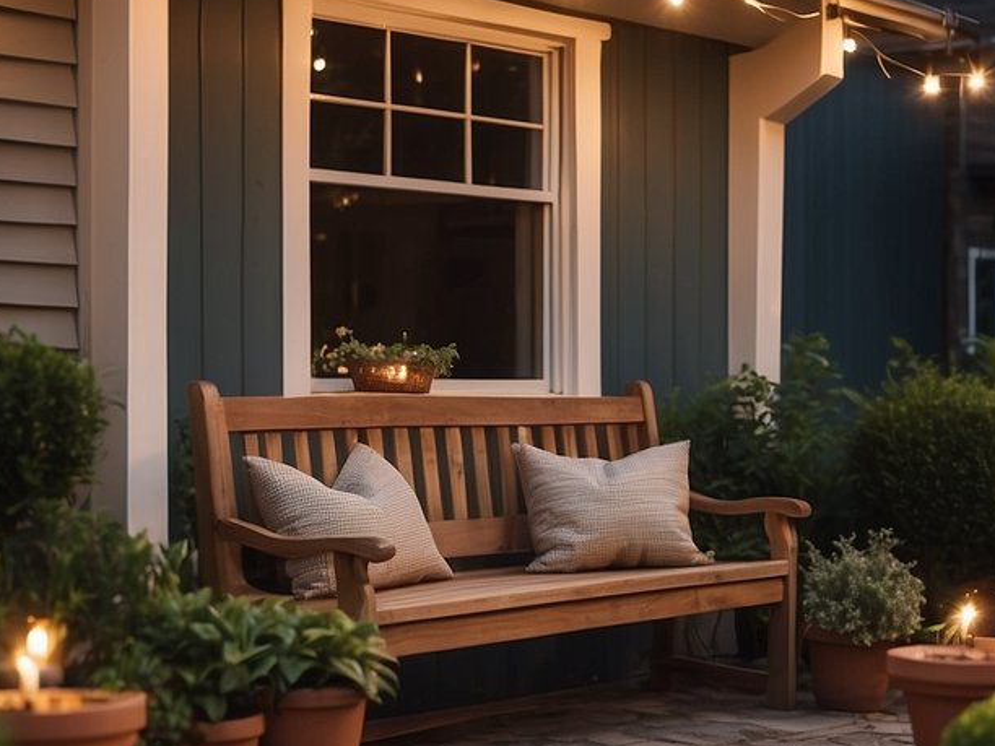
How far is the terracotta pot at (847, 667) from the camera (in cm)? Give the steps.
Opposite edges: (810, 672), (888, 672)
Actual size ~ 27.1 cm
Size in pixels = 888 - 810 = 78 px
Focal length ~ 1740 px
Depth = focal length * actual size / size in pixels = 1740 * 27.1 / 78 = 604.5 cm
